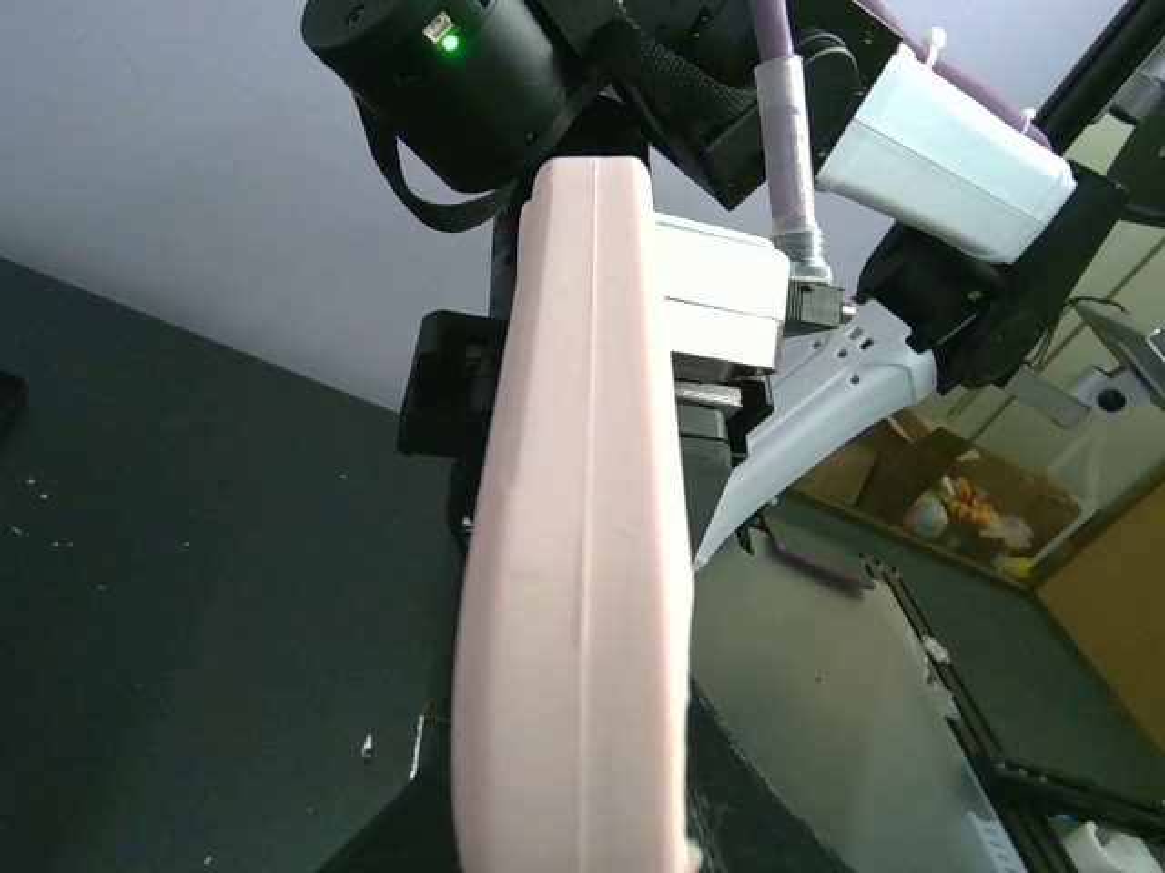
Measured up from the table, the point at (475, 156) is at 330 mm.
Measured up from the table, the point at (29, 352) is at 0 mm.
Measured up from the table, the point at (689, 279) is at 351 mm.
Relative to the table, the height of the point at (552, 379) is 347 mm.
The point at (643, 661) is 341 mm above the table.
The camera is 381 mm above the table.
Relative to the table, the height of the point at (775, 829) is 335 mm.
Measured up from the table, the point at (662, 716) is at 340 mm.
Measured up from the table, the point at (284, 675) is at 0 mm.
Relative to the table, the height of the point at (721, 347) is 345 mm.
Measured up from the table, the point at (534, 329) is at 348 mm.
